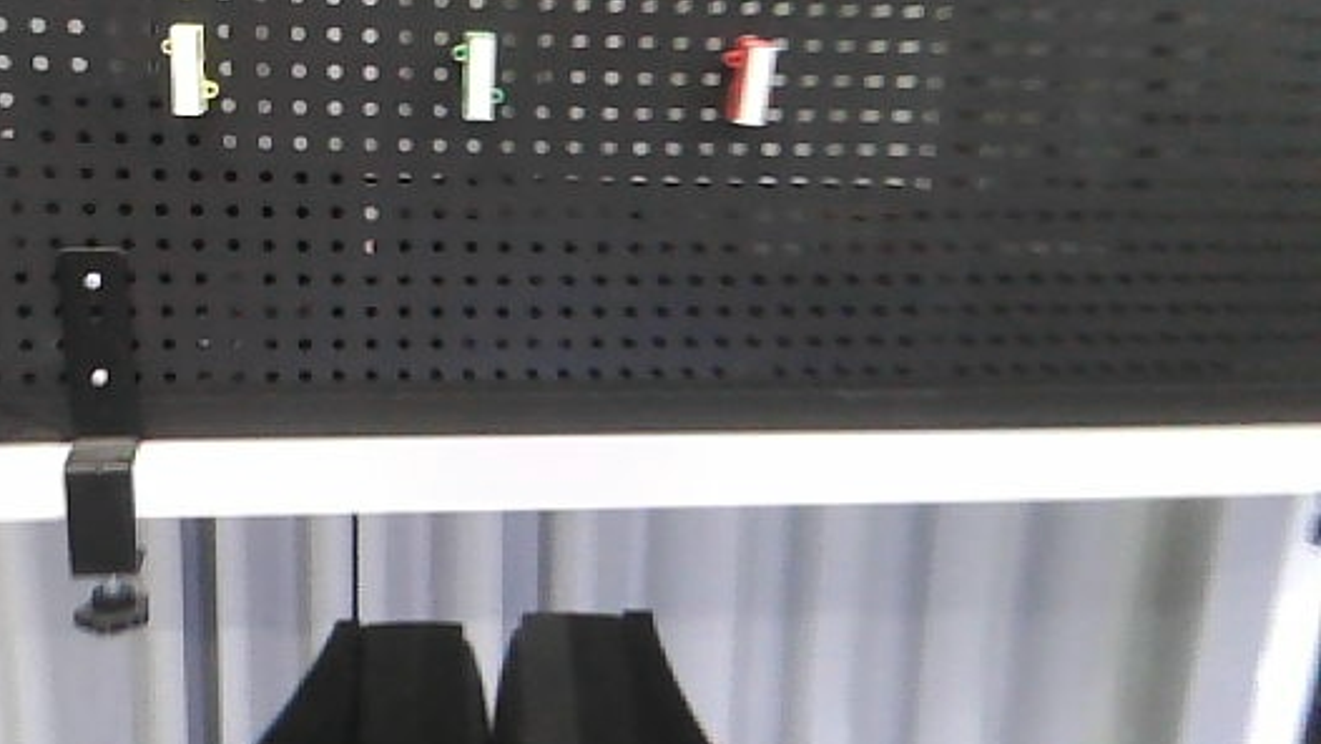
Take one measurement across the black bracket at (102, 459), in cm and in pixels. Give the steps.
True size ~ 18.2 cm
Edge pixels: (94, 248), (110, 633)
Apparent size = sqrt((110 - 94)**2 + (633 - 248)**2) = 385 px
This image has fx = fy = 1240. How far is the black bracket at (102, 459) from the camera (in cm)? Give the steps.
Depth = focal length * true size / apparent size = 1240 * 18.2 / 385 = 58.6 cm
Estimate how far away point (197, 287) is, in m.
0.59
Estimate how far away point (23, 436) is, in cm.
59.5
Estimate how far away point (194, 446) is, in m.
0.60
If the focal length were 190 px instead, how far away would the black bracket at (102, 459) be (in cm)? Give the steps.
Depth = focal length * true size / apparent size = 190 * 18.2 / 385 = 9.0 cm
